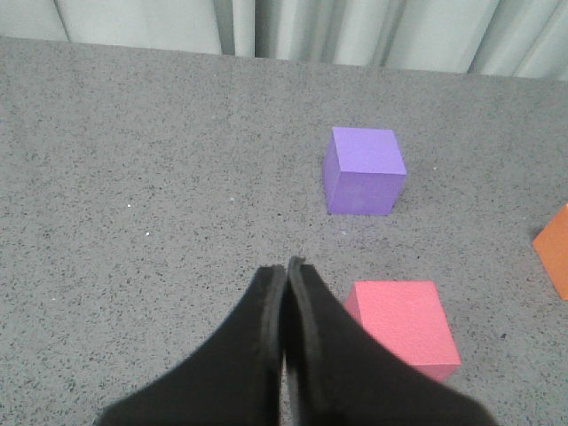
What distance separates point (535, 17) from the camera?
0.569 m

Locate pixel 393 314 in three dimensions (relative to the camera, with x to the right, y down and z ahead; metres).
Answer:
(0.073, 0.082, 0.295)

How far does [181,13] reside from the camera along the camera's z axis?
0.552 meters

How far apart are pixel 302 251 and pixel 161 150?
187 millimetres

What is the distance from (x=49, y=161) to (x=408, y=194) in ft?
1.187

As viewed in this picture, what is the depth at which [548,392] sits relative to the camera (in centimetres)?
32.8

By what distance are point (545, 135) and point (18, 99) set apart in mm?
622

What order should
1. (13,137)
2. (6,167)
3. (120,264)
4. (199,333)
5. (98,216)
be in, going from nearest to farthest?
(199,333), (120,264), (98,216), (6,167), (13,137)

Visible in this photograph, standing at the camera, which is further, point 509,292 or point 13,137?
point 13,137

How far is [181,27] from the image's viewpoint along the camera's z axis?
56.5 cm

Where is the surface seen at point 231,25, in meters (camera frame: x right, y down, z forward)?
(-0.071, -0.223, 0.581)

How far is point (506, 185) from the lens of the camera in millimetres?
479

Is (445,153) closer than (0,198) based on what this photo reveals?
No

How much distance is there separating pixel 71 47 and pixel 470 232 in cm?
52.5

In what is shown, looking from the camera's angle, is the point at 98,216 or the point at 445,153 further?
the point at 445,153

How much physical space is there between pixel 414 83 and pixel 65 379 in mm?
519

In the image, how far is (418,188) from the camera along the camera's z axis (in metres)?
0.460

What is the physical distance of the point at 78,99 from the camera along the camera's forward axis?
496 millimetres

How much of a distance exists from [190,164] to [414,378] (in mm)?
403

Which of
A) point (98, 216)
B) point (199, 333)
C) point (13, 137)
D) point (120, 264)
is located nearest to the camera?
point (199, 333)

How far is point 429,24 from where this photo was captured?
1.912 feet

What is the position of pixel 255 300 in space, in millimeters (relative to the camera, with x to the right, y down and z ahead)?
(-7, 24, 96)

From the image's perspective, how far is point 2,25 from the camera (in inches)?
21.75
